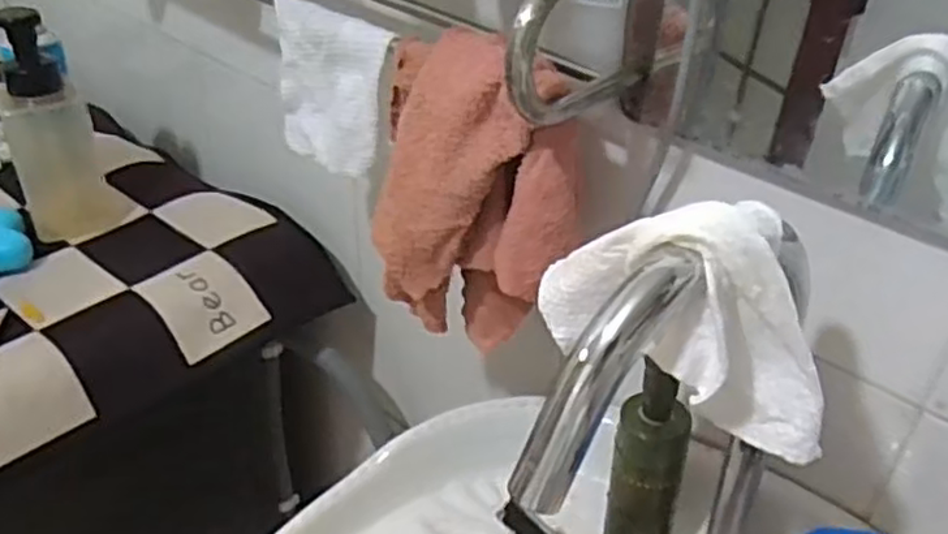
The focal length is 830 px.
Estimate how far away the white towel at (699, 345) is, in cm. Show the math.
Edges: (546, 328), (801, 328)
True span: about 11.1 cm
Span in the image = 801 - 546 = 255 px
Distance from the camera = focal length * true span / span in the image = 830 * 11.1 / 255 = 36.1 cm
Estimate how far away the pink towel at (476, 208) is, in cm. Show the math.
Edges: (485, 33), (442, 333)
True span: about 19.7 cm
Span in the image = sqrt((485 - 442)^2 + (333 - 33)^2) = 303 px
Distance from the camera = focal length * true span / span in the image = 830 * 19.7 / 303 = 54.0 cm
